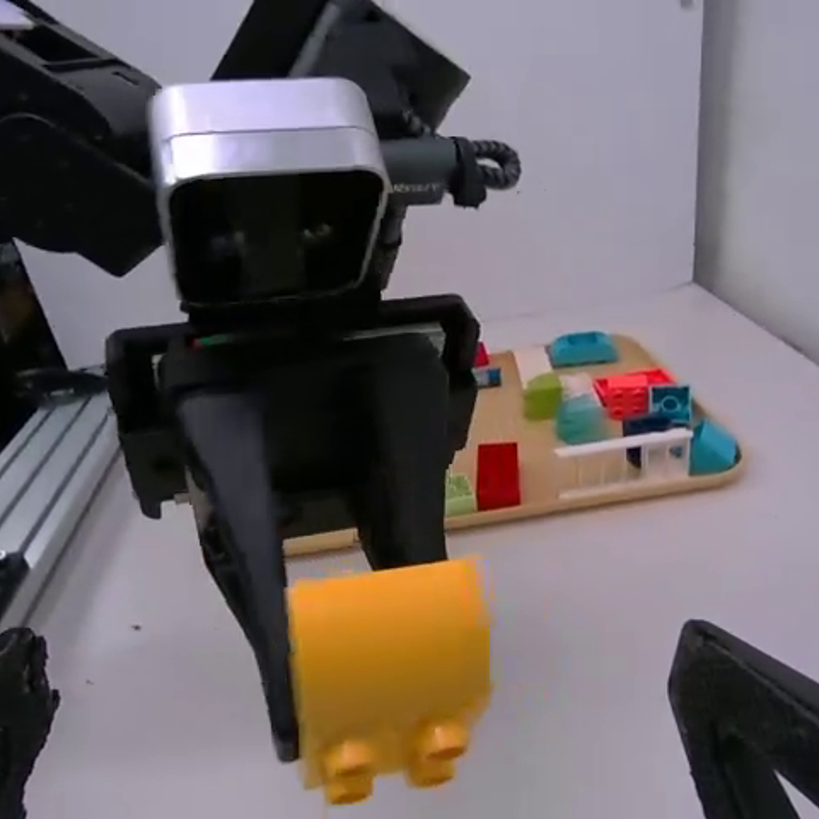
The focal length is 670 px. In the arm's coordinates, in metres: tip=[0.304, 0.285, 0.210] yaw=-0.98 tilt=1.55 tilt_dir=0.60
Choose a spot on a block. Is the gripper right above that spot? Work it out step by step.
Block: at (391, 657)
Going straight down, the gripper lands at: (379, 740)
Offset right in the picture ≈ 0.004 m
Offset up in the picture ≈ 0.008 m
Picture right, in the arm's axes = (cos(yaw), sin(yaw)) = (cos(-0.98), sin(-0.98)) = (0.557, -0.830)
Picture up, in the arm's axes = (-sin(yaw), cos(yaw)) = (0.830, 0.557)
Move = offset right × picture right + offset up × picture up = 0.004 × (0.557, -0.830) + 0.008 × (0.830, 0.557) = (0.009, 0.001) m
New position = tip + move = (0.304, 0.285) + (0.009, 0.001) = (0.313, 0.286) m
Length of the move = √(0.009² + 0.001²) = 0.009 m
Lined up (within 0.02 m)? 0.009 < 0.02, so yes
